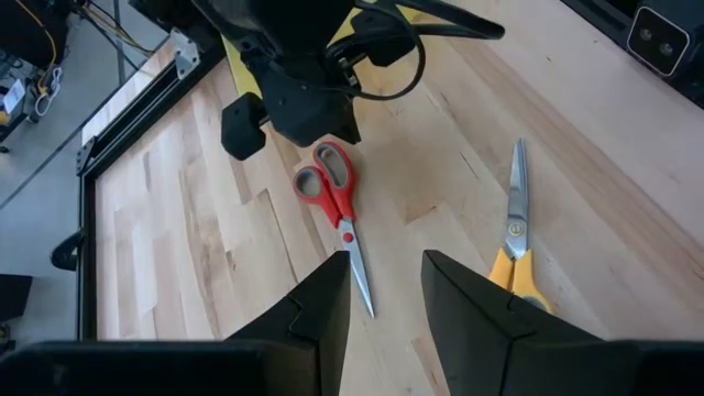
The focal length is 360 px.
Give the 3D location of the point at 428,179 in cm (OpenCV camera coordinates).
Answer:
(7.0, -2.1, 34.0)

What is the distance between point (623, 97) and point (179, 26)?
0.574 metres

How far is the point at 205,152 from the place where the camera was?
0.529 meters

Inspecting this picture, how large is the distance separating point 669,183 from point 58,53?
16.511 ft

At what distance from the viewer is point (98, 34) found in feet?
11.135

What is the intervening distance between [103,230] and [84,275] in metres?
0.080

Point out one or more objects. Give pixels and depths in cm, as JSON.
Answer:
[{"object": "red scissors", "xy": [336, 193], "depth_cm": 37.6}, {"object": "yellow handles", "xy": [515, 282], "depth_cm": 27.1}]

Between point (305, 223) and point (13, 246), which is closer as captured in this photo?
point (305, 223)

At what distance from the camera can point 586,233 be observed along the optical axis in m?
0.264

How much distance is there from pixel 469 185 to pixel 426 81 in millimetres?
127

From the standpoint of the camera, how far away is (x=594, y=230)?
0.262 metres

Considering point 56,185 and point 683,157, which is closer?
point 683,157

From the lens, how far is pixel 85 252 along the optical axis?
58.8 centimetres

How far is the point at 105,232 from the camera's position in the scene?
60.4cm

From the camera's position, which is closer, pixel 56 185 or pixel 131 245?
pixel 131 245

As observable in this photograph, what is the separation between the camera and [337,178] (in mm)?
388

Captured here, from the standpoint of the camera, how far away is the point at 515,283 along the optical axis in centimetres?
27.1

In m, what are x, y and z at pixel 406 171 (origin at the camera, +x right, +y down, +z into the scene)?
(0.051, -0.030, 0.355)
